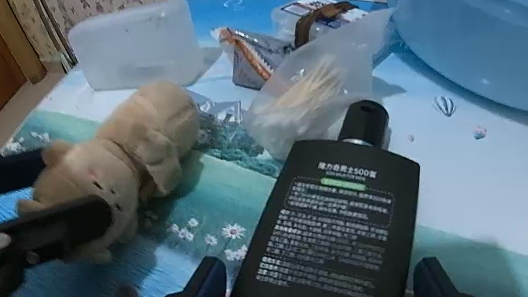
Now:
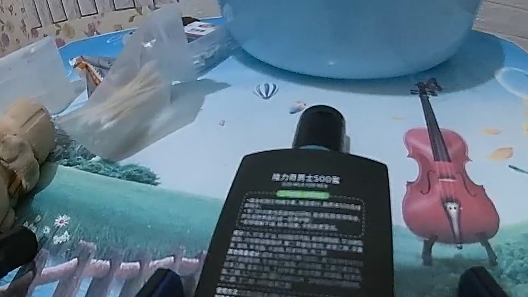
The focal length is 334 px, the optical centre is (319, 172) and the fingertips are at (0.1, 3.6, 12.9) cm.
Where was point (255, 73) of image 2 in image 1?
[426, 80]
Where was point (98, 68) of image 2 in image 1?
[255, 47]
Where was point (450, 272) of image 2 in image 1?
out of view
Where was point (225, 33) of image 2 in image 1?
[393, 30]
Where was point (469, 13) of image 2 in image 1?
out of view
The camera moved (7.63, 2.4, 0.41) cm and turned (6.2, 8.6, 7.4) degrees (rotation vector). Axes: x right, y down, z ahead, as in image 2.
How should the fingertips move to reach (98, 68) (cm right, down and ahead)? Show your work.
Match in image 1: (255, 47)
Lens distortion: too large to triangulate
Depth ≈ 18.7 cm
Right of the camera ≈ -15.5 cm
Down from the camera ≈ -7.3 cm
Offset = (right, down, depth) − fingertips = (-15.5, -7.3, 18.7) − (0.1, 3.6, 12.9) = (-15.6, -10.9, 5.8) cm
Between the fingers? no
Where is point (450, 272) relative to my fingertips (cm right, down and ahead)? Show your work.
Match in image 1: out of view, so can't triangulate
Depth ≈ 11.6 cm
Right of the camera ≈ 5.0 cm
Down from the camera ≈ 3.8 cm
Offset = (right, down, depth) − fingertips = (5.0, 3.8, 11.6) − (0.1, 3.6, 12.9) = (4.9, 0.2, -1.3) cm
Between the fingers? maybe
